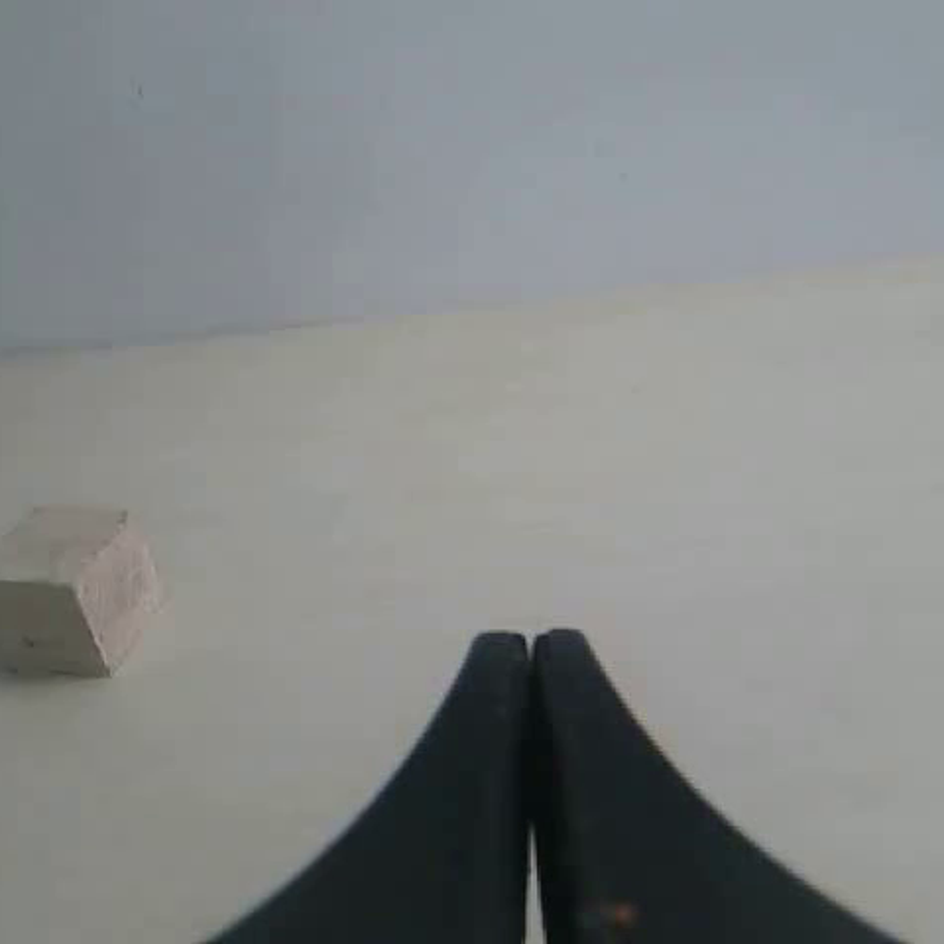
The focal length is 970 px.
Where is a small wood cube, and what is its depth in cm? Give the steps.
Location: (67, 589)
Edge pixels: (6, 656), (135, 527)
Apparent size = √((135 - 6)² + (656 - 527)²) = 182 px
Actual size ≈ 7.4 cm
Depth = focal length · actual size / apparent size = 970 · 7.4 / 182 = 39.4 cm
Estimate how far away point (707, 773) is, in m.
0.340
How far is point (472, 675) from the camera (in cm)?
10.3
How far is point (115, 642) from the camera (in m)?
0.408
